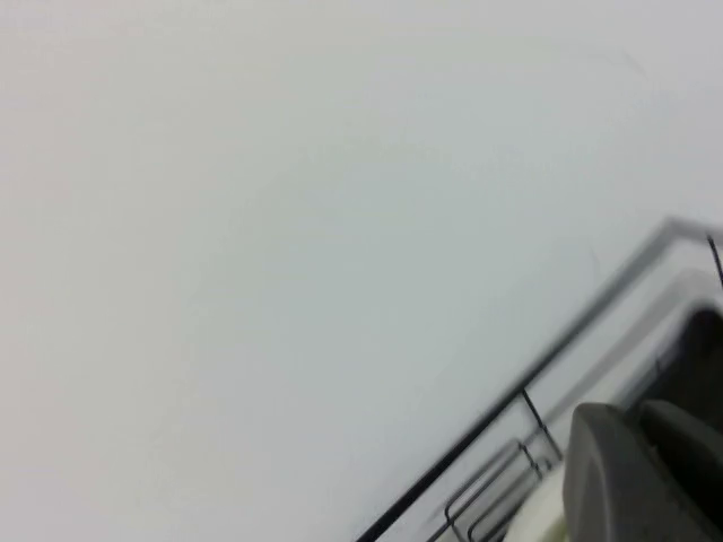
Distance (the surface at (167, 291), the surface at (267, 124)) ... 11.7 cm
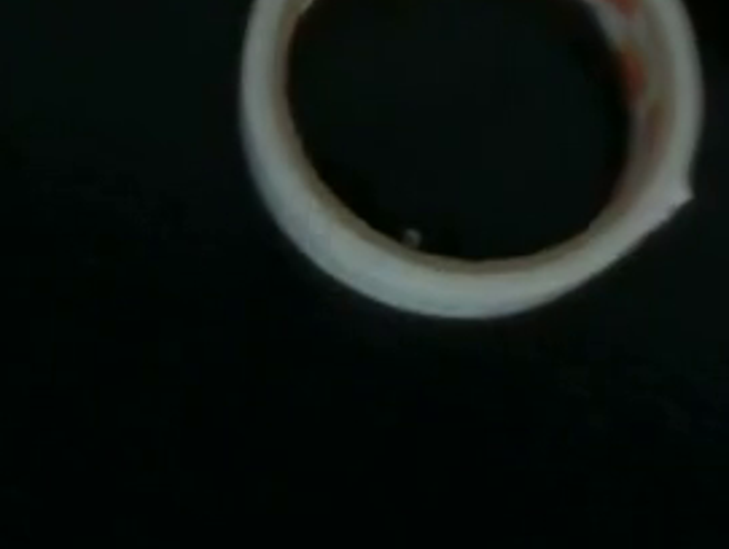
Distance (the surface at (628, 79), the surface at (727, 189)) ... 3.2 cm
